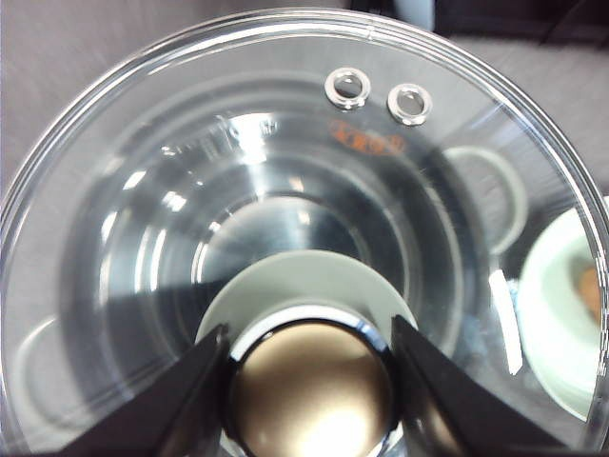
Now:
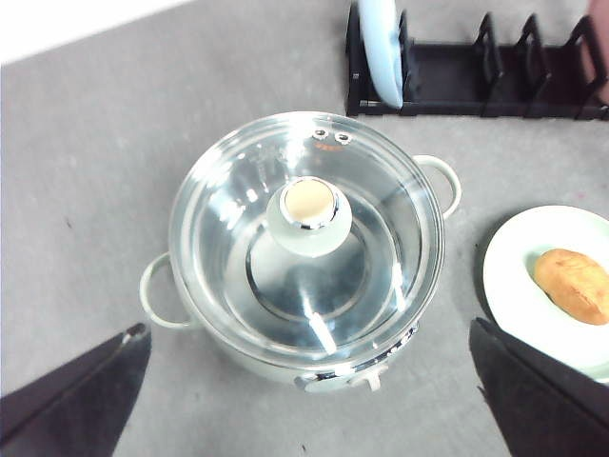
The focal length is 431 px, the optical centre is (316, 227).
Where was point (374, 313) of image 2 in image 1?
hidden
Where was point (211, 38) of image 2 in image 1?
out of view
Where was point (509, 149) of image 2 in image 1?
[572, 99]
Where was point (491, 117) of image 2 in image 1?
[556, 44]
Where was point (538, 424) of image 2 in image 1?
on the gripper
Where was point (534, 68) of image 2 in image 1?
out of view
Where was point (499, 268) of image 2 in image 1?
[533, 277]
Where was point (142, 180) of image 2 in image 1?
[38, 126]
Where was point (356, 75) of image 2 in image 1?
out of view
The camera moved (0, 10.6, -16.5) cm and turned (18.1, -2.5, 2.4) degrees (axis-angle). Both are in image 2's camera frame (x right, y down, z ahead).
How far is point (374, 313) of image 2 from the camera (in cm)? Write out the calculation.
Same point in image 1: hidden, so can't triangulate
Depth by eye ≈ 44.4 cm
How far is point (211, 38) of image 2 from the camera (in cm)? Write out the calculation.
Same point in image 1: out of view, so can't triangulate
Depth by eye ≈ 65.6 cm
